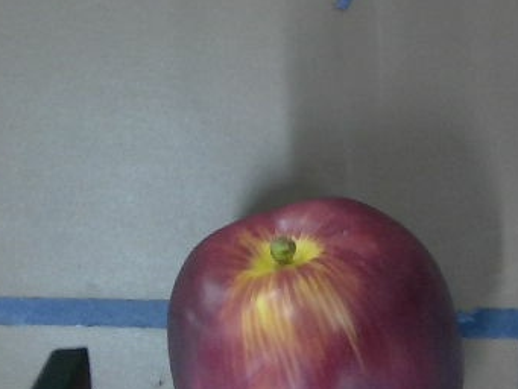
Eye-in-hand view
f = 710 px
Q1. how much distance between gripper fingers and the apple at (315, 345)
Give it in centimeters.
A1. 0.5 cm

